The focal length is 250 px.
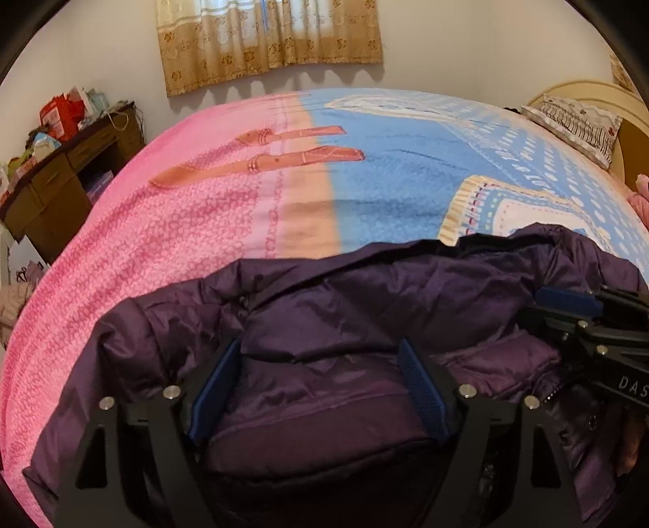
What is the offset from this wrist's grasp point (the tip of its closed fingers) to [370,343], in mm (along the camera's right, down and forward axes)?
(23, -6, -28)

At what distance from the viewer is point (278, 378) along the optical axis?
91 mm

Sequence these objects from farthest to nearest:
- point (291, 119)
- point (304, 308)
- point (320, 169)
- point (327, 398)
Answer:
point (291, 119)
point (320, 169)
point (304, 308)
point (327, 398)

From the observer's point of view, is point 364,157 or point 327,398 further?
point 364,157

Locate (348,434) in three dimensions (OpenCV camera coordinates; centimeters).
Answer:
(1.0, 5.0, 6.7)

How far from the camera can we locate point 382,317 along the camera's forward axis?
10.7 cm

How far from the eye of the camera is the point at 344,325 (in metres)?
0.104

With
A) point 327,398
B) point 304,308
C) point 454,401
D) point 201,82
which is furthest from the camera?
point 201,82

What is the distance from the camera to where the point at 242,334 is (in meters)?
0.104

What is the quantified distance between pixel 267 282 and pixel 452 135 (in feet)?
1.328

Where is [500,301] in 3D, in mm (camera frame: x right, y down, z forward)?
(103, 14, 110)

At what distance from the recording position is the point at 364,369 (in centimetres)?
9.5

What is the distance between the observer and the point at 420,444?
6.3 centimetres

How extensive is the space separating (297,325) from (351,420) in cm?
4.6

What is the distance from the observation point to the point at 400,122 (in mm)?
361

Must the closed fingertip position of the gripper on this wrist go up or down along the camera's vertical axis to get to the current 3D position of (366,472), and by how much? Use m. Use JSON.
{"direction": "down", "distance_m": 0.030}

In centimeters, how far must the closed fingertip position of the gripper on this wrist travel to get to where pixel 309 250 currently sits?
6.6

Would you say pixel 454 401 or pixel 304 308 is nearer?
pixel 454 401

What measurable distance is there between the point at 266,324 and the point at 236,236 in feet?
0.312

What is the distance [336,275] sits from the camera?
0.112 m

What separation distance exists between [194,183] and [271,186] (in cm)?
9.5

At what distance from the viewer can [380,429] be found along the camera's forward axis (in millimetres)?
68

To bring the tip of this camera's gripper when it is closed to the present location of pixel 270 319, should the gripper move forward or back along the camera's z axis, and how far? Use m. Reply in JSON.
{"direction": "back", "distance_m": 0.026}

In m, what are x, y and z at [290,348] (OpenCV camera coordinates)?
(-0.011, 0.030, 0.099)

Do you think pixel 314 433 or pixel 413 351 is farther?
pixel 413 351

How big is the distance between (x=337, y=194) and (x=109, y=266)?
208 mm

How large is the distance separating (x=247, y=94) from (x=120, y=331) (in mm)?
1709
